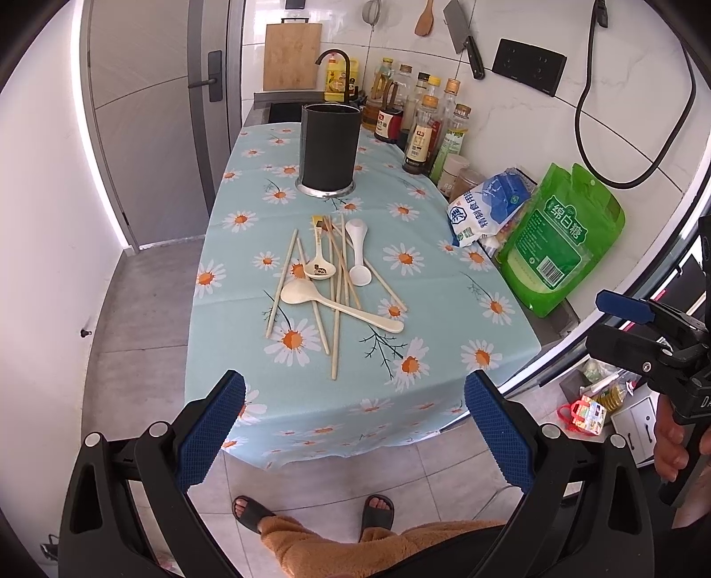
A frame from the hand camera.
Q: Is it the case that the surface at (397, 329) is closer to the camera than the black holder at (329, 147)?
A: Yes
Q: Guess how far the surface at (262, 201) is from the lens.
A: The camera depth at the surface at (262, 201) is 45.9 centimeters.
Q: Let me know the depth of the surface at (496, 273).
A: Looking through the camera, the surface at (496, 273) is about 42.1 centimeters away.
